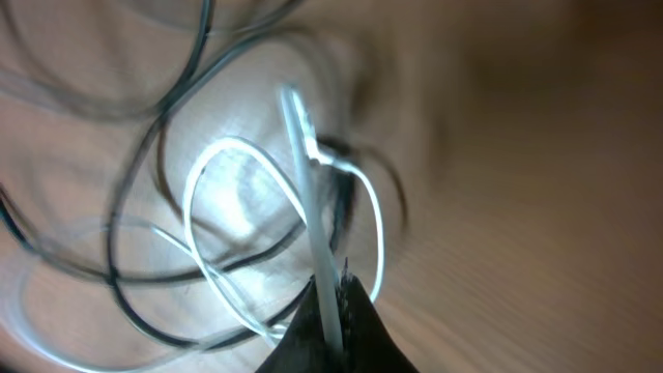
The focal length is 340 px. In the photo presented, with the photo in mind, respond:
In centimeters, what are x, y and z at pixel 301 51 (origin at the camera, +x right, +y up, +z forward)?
(-1.3, 6.6, 16.5)

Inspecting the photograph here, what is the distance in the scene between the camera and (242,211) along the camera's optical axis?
0.194m

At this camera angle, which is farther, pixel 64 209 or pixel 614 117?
pixel 64 209

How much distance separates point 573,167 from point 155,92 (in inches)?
8.66

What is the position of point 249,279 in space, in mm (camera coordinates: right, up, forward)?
(-49, -58, 207)

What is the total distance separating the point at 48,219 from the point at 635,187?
0.334m

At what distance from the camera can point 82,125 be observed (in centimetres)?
19.0

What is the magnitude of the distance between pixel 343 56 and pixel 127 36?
11.2cm

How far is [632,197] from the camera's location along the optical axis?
0.553 ft

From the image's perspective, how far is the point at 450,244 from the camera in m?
0.186

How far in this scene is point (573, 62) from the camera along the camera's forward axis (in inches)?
6.07

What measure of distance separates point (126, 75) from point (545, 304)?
0.265 meters

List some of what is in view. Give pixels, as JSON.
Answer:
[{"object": "white cable", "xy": [287, 184]}]

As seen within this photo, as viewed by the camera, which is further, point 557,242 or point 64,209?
point 64,209

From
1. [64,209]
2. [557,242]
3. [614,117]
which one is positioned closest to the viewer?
[614,117]

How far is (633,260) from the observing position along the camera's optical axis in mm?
178

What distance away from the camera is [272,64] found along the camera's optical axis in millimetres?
169

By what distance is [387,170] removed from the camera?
17.8cm
